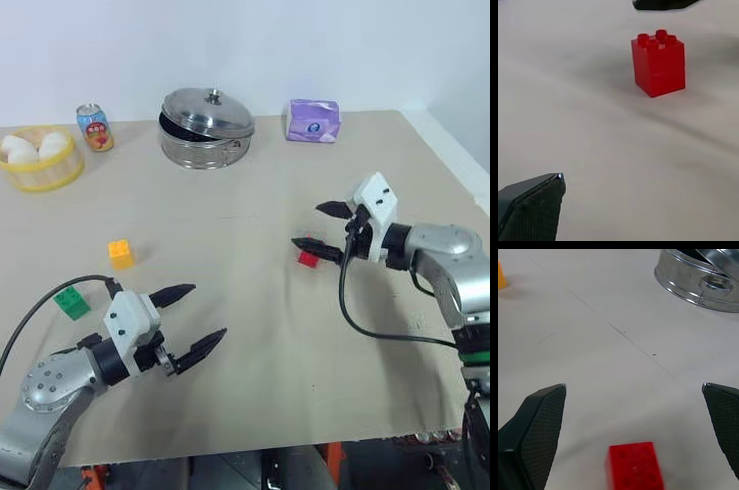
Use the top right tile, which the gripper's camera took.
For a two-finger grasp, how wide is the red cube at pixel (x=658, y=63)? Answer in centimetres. It's about 4.0 cm across.
